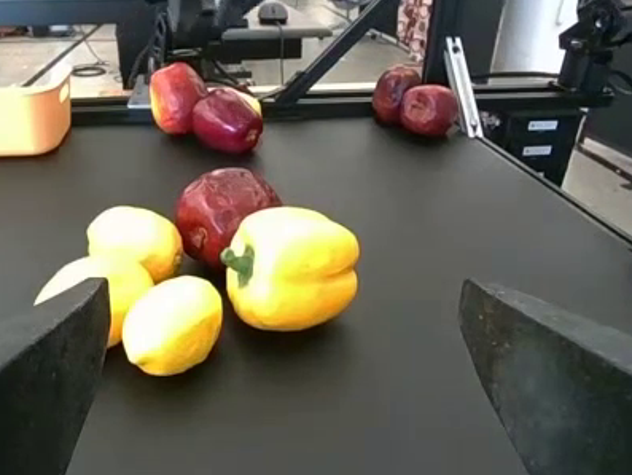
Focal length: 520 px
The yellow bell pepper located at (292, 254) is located 194 mm from the end effector's fingertips.
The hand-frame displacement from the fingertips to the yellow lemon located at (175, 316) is 48 mm to the left, 100 mm down and 155 mm forward.
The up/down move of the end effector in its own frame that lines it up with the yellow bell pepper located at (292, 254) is 72 mm down.
